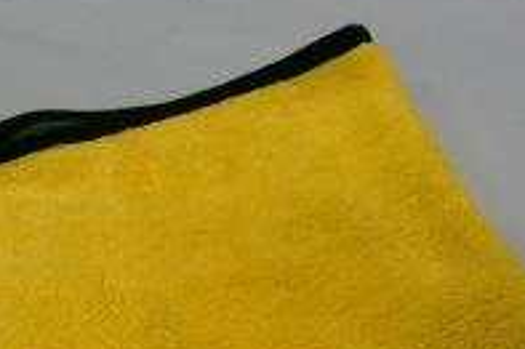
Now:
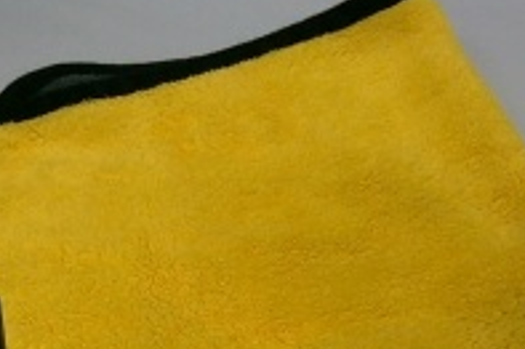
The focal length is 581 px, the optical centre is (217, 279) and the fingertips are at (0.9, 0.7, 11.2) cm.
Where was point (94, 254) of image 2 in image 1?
[52, 290]
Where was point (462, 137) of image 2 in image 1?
[402, 178]
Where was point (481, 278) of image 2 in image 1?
[409, 312]
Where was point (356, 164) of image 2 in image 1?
[302, 204]
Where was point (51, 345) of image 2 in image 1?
out of view
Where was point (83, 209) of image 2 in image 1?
[46, 247]
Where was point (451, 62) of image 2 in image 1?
[394, 107]
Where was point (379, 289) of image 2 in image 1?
[315, 323]
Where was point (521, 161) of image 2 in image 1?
[455, 200]
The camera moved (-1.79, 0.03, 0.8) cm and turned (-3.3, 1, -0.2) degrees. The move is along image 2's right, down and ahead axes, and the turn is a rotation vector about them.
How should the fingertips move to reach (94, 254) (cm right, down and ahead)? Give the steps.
Same point in image 1: (52, 290)
Lens distortion: small
With the camera's turn undone = (52, 290) rotated by (3.3, -1, 0.2) degrees = (41, 256)
Disparity in x = 41 - 94 = -53 px
Pixels from centre = 41 - 217 = -176 px
Depth = (focal length * move right - pixels from centre * move ahead) / disparity = (581 * (-1.79) - (-176) * 0.8) / (-53) = (-1039.99 - (-140.8)) / (-53) = -899.19 / (-53) = 17.0 cm
Right of the camera = (x - centre x) * depth / focal length = (94 - 217) * 17.0 / 581 = -3.6 cm
Down from the camera = (y - centre y) * depth / focal length = (254 - 279) * 17.0 / 581 = -0.7 cm
Offset = (right, down, depth) - fingertips = (-3.6, -0.7, 17.0) - (0.9, 0.7, 11.2) = (-4.5, -1.4, 5.8) cm
Between the fingers? no
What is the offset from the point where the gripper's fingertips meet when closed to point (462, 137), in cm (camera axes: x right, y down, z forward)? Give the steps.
Same point in image 1: (402, 178)
Lens distortion: small
With the camera's turn undone = (402, 178) rotated by (3.3, -1, 0.2) degrees = (393, 144)
Disparity in x = 393 - 462 = -69 px
Pixels from centre = 393 - 217 = 176 px
Depth = (focal length * move right - pixels from centre * move ahead) / disparity = (581 * (-1.79) - 176 * 0.8) / (-69) = (-1039.99 - 140.8) / (-69) = -1180.79 / (-69) = 17.1 cm
Right of the camera = (x - centre x) * depth / focal length = (462 - 217) * 17.1 / 581 = 7.2 cm
Down from the camera = (y - centre y) * depth / focal length = (137 - 279) * 17.1 / 581 = -4.2 cm
Offset = (right, down, depth) - fingertips = (7.2, -4.2, 17.1) - (0.9, 0.7, 11.2) = (6.3, -4.9, 5.9) cm
Between the fingers? no
